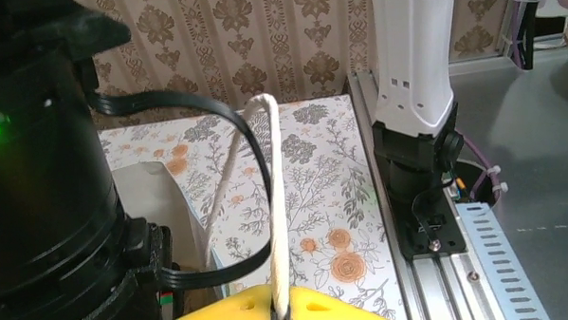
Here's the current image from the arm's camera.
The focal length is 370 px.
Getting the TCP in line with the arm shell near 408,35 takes 0.10m to the right and 0.04m up.
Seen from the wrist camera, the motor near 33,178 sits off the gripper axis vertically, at 0.04m up.
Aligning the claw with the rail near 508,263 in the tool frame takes 0.26m to the right and 0.20m down.
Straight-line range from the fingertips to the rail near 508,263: 0.41m.
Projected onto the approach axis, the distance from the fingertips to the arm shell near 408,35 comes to 0.23m.
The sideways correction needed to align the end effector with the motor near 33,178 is 0.05m to the left.
